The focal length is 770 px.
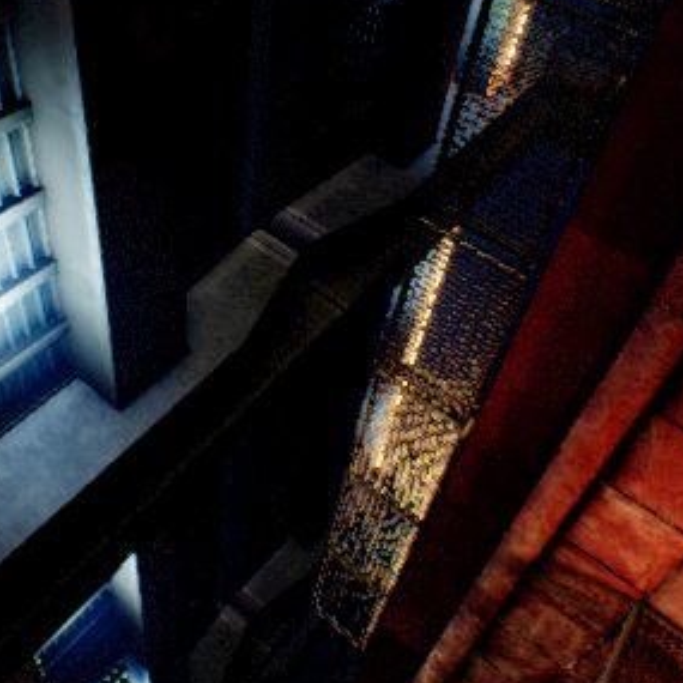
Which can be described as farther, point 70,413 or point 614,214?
point 70,413

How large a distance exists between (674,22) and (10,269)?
11710 mm

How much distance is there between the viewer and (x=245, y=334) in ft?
59.1

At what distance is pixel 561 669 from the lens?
10542mm

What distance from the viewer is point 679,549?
7.89 m

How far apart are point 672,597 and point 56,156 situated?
1008cm

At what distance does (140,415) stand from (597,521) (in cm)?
1051

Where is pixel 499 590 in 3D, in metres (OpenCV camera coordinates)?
(1.86, 2.93, 9.98)

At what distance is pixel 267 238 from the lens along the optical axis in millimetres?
20099

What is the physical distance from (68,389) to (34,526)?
3033 millimetres

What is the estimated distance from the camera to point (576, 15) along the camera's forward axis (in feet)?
17.8

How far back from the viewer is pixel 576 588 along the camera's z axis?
30.4 ft

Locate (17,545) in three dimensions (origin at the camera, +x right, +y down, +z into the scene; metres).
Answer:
(-5.98, 3.63, 14.31)

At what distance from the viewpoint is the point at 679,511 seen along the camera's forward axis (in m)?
7.57

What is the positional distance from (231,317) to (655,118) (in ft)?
44.9

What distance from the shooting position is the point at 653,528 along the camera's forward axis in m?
7.92

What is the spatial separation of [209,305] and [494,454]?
425 inches

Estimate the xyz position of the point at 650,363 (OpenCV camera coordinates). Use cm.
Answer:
(246, 12, 646)

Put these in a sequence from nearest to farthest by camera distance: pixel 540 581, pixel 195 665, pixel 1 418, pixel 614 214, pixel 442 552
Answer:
pixel 614 214
pixel 540 581
pixel 442 552
pixel 1 418
pixel 195 665

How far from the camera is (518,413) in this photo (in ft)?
27.4

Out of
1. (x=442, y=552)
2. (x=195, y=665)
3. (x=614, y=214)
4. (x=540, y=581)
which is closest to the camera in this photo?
(x=614, y=214)

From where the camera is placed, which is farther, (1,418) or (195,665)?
(195,665)

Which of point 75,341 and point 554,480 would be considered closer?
point 554,480
